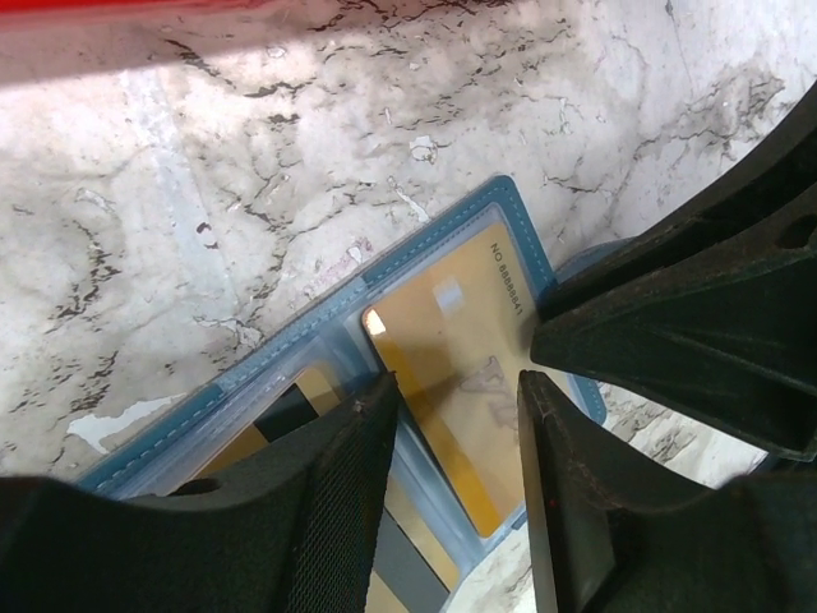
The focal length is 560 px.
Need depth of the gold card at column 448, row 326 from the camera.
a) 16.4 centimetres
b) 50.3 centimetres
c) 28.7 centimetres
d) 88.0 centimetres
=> a
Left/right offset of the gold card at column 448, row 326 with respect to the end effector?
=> Left by 0.3 centimetres
